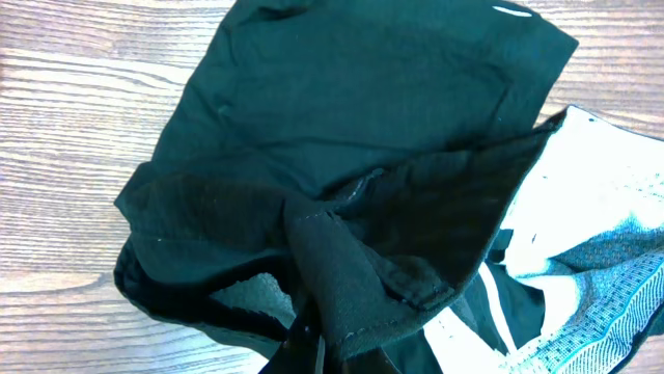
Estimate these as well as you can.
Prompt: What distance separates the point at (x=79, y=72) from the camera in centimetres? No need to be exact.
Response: 24 cm

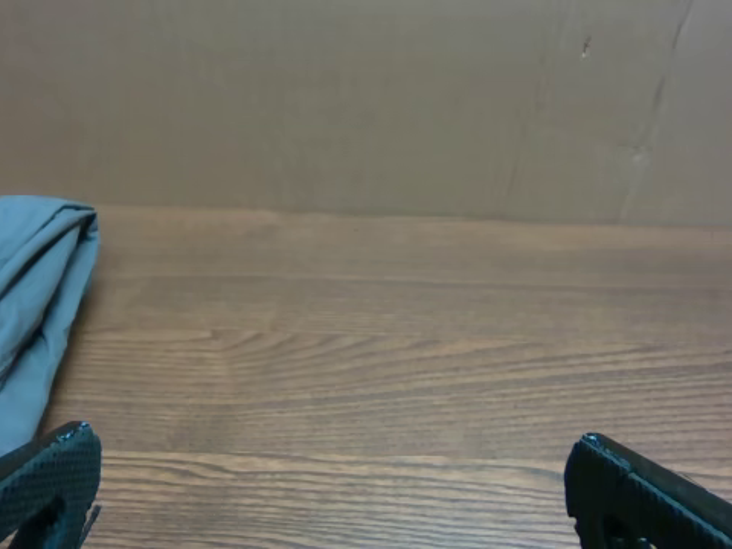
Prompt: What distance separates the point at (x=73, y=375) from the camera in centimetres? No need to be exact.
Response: 34 cm

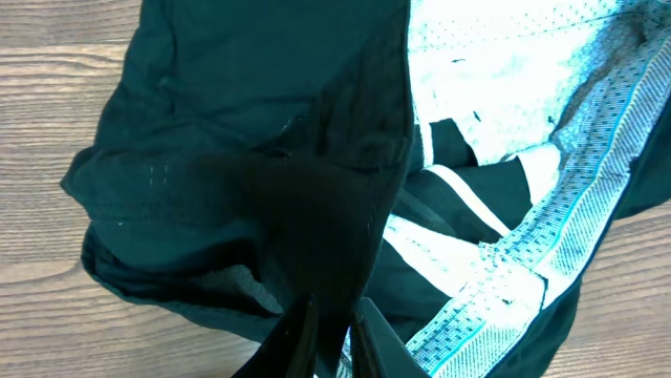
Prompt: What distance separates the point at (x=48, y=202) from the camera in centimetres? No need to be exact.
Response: 26 cm

